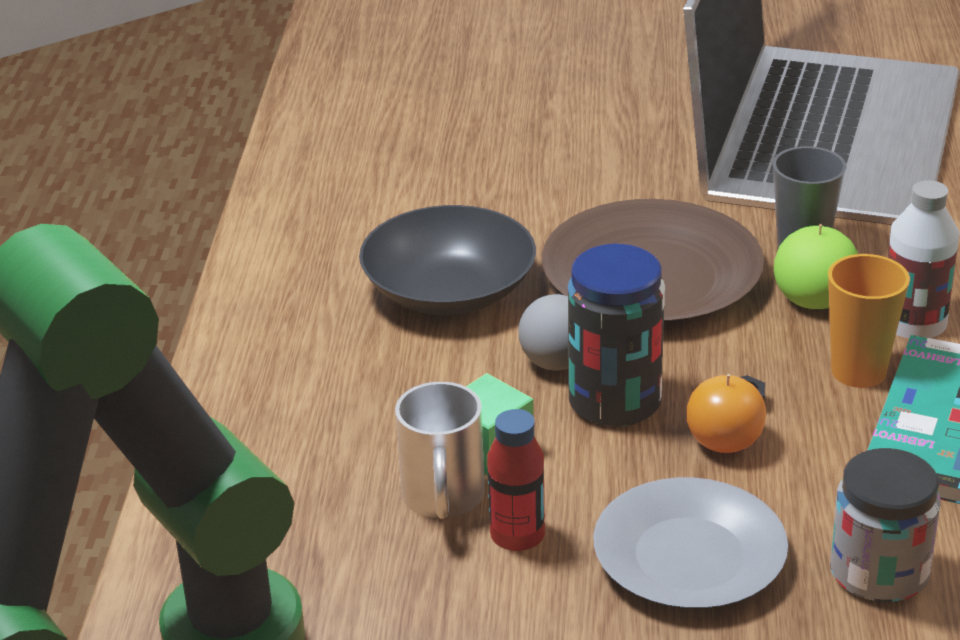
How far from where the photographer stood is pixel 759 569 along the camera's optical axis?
4.735 ft

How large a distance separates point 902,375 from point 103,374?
0.754 meters

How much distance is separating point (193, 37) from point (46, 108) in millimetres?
404

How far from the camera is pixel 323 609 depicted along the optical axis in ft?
4.723

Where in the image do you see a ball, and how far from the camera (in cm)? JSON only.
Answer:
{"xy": [546, 332], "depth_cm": 163.5}

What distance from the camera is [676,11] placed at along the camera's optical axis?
2251 mm

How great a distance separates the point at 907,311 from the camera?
66.36 inches

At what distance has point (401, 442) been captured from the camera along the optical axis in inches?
59.01

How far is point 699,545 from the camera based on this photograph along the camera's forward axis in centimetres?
147.9

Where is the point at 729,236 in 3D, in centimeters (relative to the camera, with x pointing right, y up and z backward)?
(23.8, 8.0, -181.4)

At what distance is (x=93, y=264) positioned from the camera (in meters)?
1.158

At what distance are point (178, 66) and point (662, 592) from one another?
9.254 feet

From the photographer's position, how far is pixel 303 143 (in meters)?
2.021

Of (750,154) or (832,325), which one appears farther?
(750,154)

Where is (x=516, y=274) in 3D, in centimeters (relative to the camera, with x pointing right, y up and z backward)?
(3.4, 4.2, -176.8)

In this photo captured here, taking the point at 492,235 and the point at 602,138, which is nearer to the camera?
the point at 492,235

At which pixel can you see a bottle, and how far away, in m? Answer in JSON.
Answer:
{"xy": [516, 483], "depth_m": 1.447}

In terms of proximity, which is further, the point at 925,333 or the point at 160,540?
the point at 925,333

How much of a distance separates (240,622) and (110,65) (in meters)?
2.857
